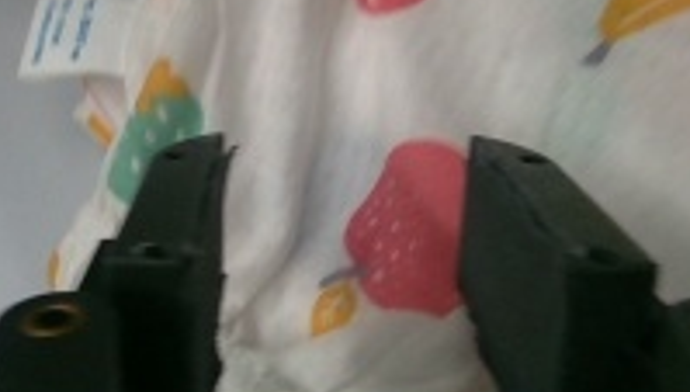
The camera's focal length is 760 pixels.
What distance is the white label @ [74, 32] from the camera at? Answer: 6.1 inches
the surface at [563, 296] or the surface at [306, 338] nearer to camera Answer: the surface at [563, 296]
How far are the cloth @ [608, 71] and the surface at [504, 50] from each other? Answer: 0.7 inches
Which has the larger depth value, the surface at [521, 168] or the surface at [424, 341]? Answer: the surface at [424, 341]
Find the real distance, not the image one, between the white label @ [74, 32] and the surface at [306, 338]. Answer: 3.2 inches
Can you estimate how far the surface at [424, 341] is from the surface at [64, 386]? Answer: 2.8 inches
